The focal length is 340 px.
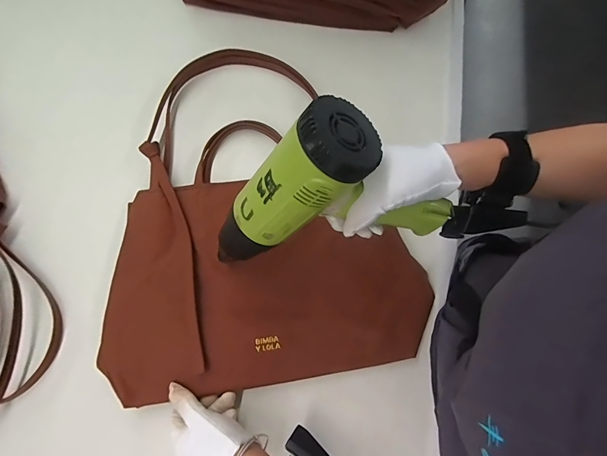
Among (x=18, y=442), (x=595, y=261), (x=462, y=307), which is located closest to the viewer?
(x=595, y=261)

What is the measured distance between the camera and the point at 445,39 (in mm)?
575

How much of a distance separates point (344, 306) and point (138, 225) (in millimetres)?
317

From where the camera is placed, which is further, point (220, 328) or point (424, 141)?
point (424, 141)

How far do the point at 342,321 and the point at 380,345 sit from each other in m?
0.057

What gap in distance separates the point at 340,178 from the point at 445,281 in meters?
0.297

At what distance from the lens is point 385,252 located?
17.92 inches

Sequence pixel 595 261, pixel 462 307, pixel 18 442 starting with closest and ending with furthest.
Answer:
pixel 595 261
pixel 462 307
pixel 18 442

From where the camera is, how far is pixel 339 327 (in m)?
0.449

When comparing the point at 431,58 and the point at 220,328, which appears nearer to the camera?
the point at 220,328

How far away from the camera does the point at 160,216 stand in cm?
49.3

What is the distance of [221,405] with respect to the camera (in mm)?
422

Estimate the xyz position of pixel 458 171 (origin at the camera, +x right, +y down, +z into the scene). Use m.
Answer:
(0.141, -0.051, 0.306)

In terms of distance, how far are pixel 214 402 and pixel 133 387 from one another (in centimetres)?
10.1

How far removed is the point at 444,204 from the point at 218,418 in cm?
34.8

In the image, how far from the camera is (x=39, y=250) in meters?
0.511

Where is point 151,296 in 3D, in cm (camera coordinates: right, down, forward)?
(-20.5, 9.2, 45.4)

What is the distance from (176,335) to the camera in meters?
0.437

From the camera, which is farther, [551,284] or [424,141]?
[424,141]

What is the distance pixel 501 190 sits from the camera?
336 mm

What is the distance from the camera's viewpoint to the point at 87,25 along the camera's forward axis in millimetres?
621

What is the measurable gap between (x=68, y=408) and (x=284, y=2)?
29.35 inches

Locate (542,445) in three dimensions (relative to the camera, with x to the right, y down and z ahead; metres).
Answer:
(0.136, 0.124, 0.192)
